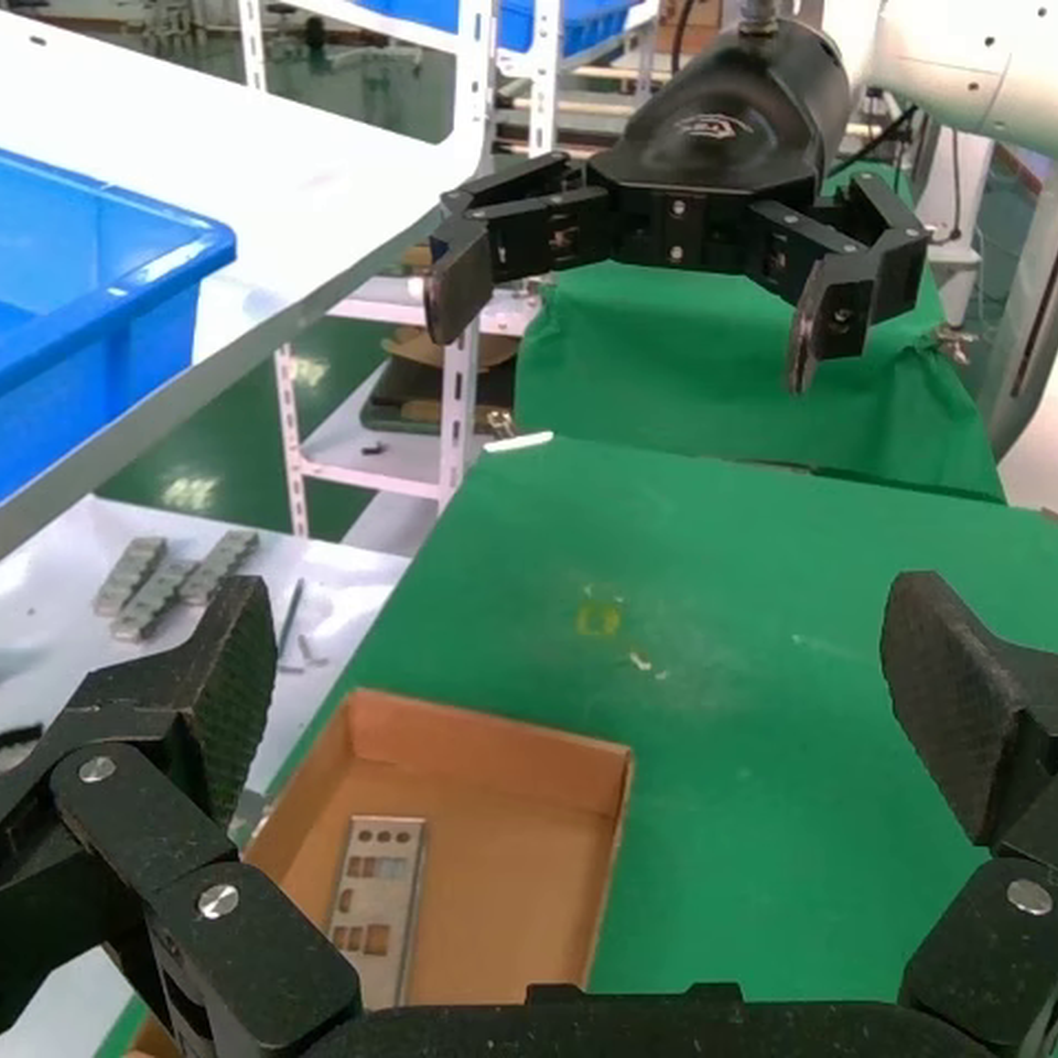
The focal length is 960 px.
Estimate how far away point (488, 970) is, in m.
0.497
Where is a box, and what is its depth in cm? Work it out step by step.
Position in the image: (598, 862)
Edges: (412, 946), (464, 709)
Apparent size = √((464 - 412)² + (946 - 709)²) = 243 px
Real size ≈ 13.7 cm
Depth = focal length × real size / apparent size = 960 × 13.7 / 243 = 54.1 cm
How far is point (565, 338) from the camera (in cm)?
140.8
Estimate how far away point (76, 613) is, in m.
0.905
